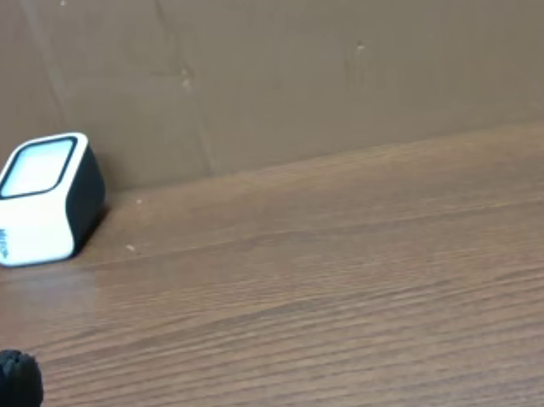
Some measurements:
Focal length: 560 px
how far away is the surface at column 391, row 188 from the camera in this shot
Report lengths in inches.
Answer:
20.9 in.
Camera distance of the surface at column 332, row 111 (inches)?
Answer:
24.1 in.
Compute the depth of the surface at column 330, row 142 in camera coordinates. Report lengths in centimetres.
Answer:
63.0 cm.
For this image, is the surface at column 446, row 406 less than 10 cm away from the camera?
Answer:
No.
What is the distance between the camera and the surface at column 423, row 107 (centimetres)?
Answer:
59.8 cm.
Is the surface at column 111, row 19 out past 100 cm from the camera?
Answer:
No.
